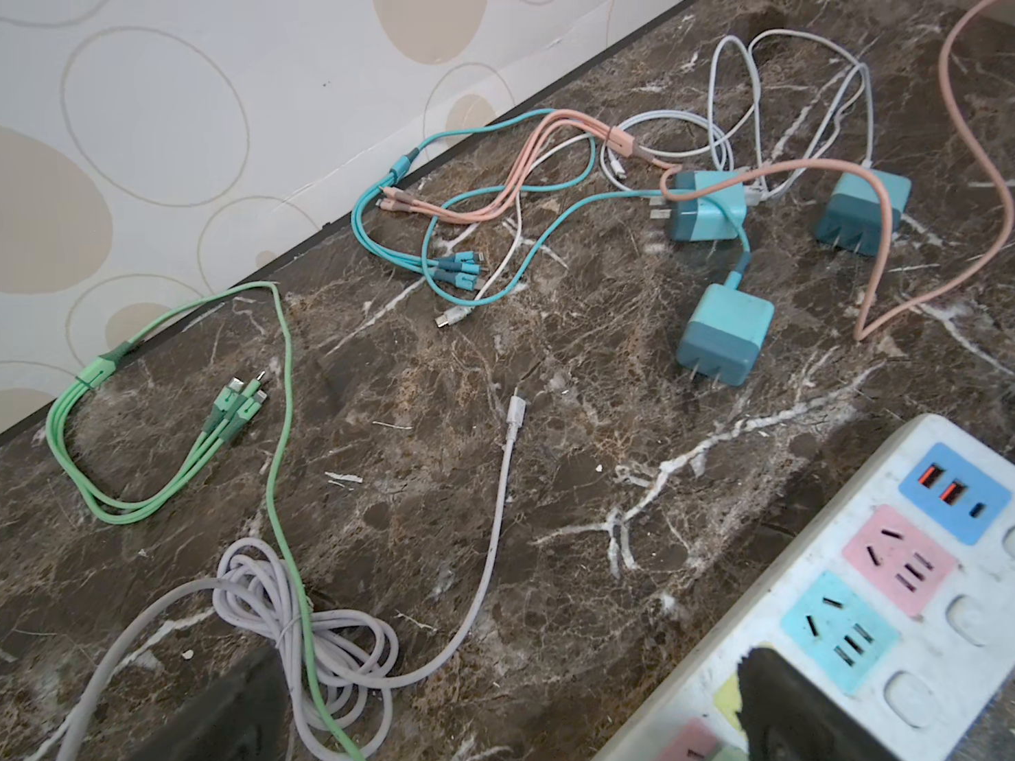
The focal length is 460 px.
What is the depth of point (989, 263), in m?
0.290
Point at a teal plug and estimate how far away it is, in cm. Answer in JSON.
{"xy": [726, 330], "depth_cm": 26.4}
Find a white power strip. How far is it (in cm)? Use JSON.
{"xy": [941, 558], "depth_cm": 19.9}
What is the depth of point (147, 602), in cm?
27.1
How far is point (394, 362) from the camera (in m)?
0.321
